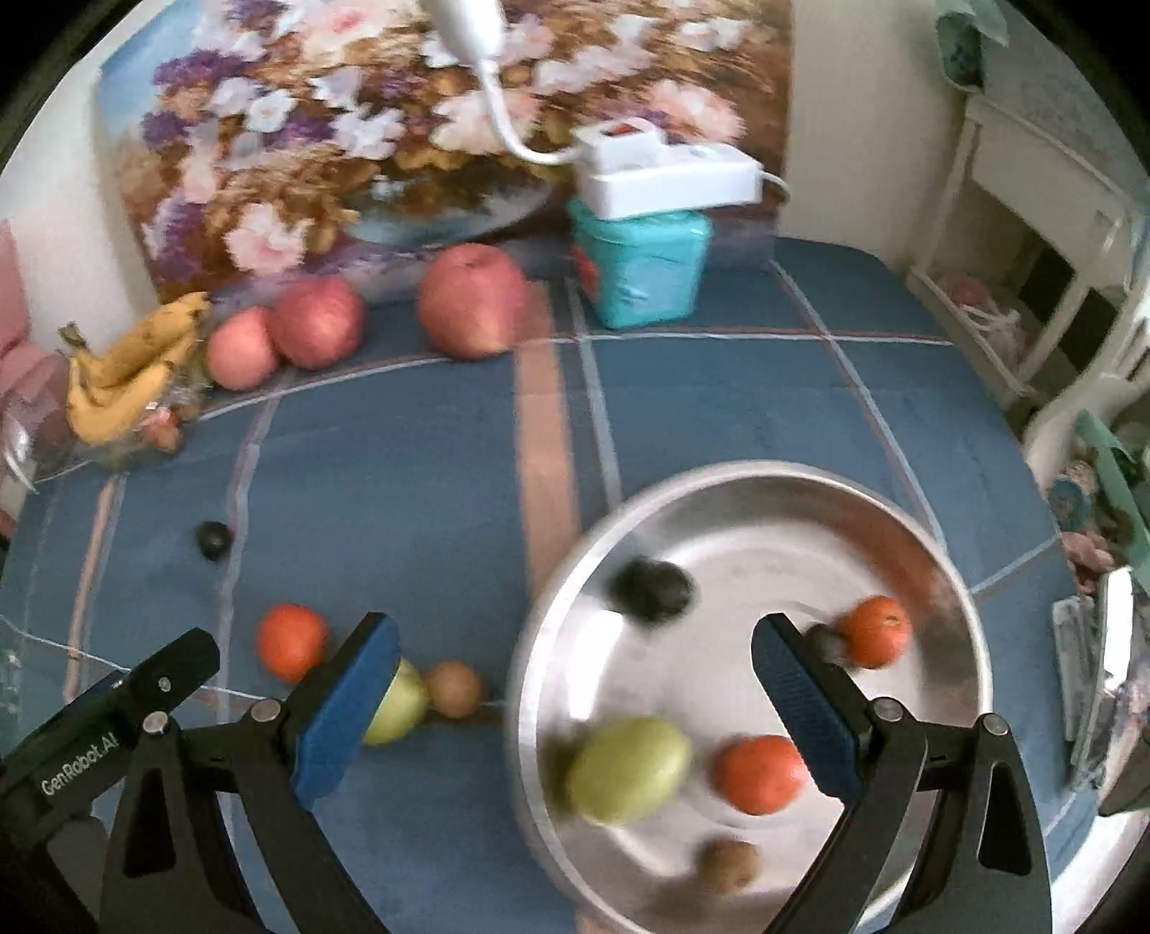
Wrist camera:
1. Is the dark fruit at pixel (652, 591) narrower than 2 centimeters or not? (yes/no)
no
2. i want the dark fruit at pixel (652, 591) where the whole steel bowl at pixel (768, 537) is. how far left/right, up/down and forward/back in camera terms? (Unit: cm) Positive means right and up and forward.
+6.5, +2.0, +2.3
